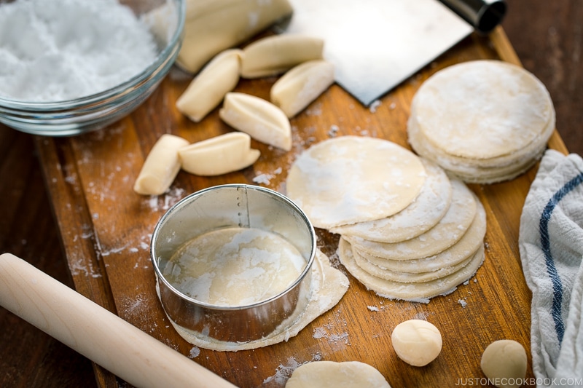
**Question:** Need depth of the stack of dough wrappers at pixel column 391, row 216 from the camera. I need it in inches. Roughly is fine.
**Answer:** around 23 in

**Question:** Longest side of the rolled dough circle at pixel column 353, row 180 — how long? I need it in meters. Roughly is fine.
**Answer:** around 0.08 m

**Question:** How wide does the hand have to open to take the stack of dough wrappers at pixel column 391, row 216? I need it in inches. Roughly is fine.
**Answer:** around 3 in

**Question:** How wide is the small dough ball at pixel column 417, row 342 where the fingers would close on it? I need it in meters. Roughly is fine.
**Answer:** around 0.03 m

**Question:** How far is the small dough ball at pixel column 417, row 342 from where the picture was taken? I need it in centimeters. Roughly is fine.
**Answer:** around 52 cm

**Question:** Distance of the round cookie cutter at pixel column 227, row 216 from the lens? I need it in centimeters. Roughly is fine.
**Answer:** around 59 cm

